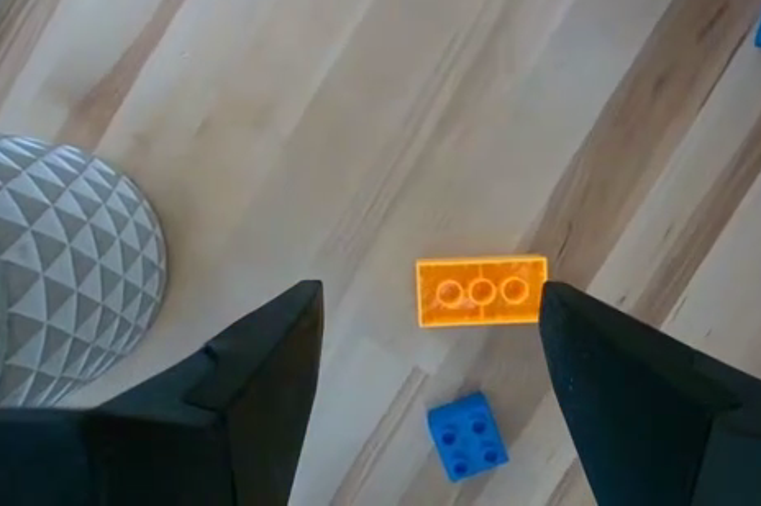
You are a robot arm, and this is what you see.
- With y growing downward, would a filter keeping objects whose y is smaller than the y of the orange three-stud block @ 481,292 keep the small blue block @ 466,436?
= no
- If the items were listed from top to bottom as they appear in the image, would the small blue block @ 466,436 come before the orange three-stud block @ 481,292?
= no
